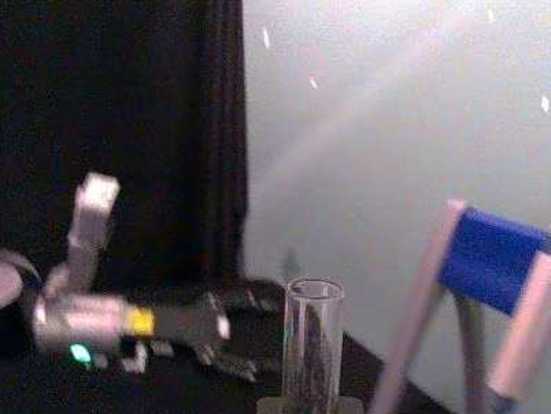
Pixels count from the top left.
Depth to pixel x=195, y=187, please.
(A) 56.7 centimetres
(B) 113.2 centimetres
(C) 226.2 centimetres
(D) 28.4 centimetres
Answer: (B) 113.2 centimetres
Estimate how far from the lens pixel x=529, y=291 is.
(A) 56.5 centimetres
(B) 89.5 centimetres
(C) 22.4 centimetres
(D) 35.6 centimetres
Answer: (D) 35.6 centimetres
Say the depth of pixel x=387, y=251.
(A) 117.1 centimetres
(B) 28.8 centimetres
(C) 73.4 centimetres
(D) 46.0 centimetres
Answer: (C) 73.4 centimetres
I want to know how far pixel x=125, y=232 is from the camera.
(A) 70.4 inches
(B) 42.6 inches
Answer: (B) 42.6 inches
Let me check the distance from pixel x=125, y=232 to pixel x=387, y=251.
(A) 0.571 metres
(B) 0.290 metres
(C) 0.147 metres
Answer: (A) 0.571 metres
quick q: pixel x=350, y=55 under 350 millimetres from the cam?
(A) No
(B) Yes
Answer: (A) No
